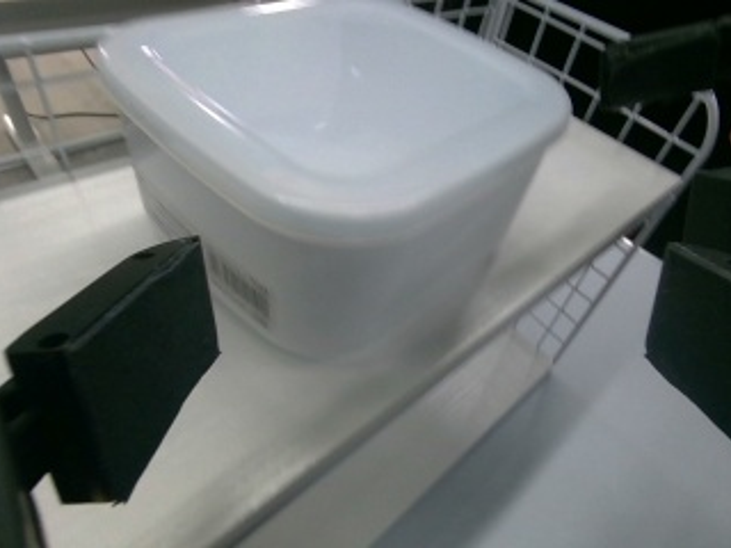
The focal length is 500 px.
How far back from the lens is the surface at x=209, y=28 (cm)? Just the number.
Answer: 17.2
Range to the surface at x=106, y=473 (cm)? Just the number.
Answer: 6.2
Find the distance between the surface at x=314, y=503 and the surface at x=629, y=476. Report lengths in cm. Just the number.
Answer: 23.6
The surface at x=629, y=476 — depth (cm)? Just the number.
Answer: 35.8
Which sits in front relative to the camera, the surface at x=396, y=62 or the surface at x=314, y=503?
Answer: surface at x=396, y=62
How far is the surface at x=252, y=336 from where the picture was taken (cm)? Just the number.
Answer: 15.9
